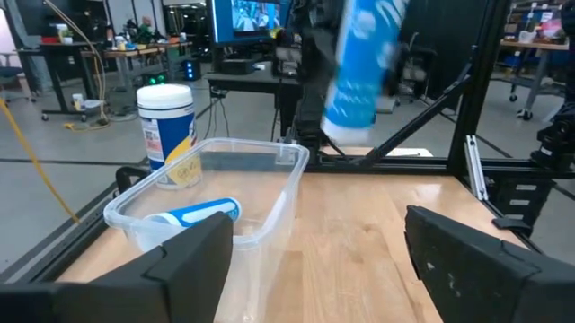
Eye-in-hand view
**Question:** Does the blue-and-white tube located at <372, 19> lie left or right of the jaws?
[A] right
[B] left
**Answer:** [A] right

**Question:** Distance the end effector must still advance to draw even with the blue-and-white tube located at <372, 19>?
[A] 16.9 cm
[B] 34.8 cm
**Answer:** [A] 16.9 cm

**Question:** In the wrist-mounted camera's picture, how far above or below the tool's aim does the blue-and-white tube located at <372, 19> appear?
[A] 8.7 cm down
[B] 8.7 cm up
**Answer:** [B] 8.7 cm up

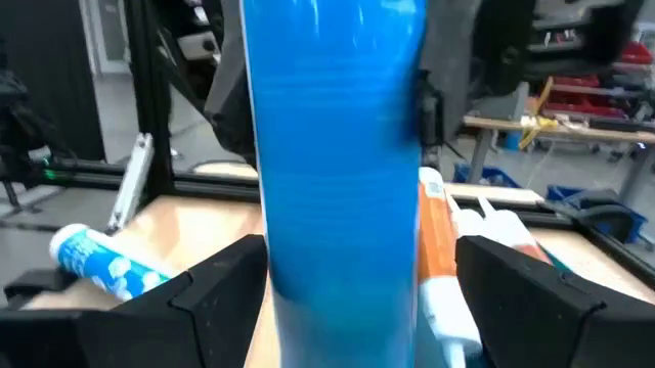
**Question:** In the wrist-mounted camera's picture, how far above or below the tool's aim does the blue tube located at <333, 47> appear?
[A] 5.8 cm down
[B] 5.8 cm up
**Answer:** [B] 5.8 cm up

